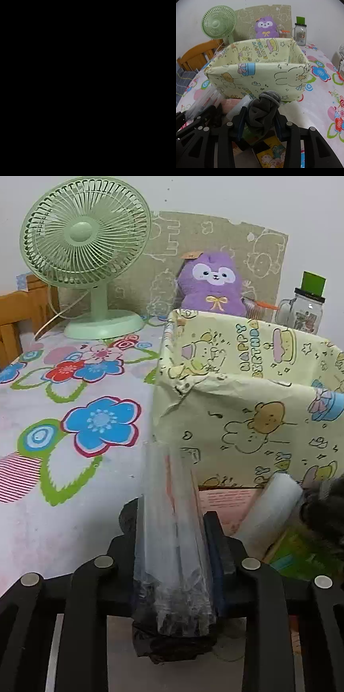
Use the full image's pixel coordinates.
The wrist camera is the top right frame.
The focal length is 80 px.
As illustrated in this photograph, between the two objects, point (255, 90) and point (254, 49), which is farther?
point (254, 49)

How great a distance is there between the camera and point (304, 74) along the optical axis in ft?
0.340

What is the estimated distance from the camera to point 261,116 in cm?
8.4

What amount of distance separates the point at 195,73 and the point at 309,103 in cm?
106.4

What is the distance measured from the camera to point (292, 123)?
2.83 inches

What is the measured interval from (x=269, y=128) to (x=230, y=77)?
10.0 centimetres

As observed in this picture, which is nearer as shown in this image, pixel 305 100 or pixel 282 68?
pixel 282 68

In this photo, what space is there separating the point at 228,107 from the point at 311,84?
0.733 feet

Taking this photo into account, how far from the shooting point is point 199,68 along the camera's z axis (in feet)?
2.554

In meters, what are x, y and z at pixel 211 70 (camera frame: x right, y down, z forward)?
(-0.089, -0.026, 0.125)

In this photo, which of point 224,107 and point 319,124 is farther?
point 224,107

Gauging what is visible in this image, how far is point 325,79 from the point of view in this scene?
197 millimetres

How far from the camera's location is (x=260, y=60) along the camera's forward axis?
258 mm

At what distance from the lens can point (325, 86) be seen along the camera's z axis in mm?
177

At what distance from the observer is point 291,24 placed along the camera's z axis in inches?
16.33

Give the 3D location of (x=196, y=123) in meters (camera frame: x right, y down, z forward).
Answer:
(-0.086, 0.052, 0.072)

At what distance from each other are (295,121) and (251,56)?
226 mm
